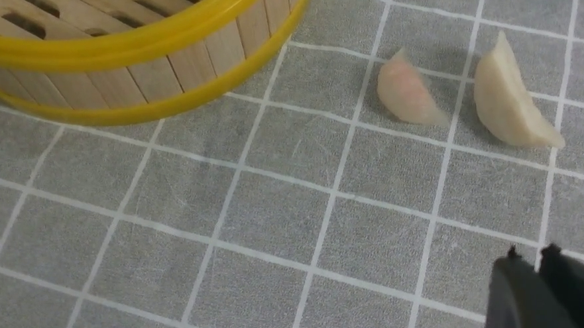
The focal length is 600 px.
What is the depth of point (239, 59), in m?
0.306
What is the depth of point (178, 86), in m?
0.297
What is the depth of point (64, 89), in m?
0.282
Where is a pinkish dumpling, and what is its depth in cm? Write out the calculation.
Pixel: (406, 100)
Opposite edges: (384, 63), (425, 125)
Apparent span = √((425 − 384)² + (125 − 63)²) = 74 px
Physical span ≈ 3.7 cm
Depth = focal length × physical span / apparent span = 600 × 3.7 / 74 = 30.0 cm
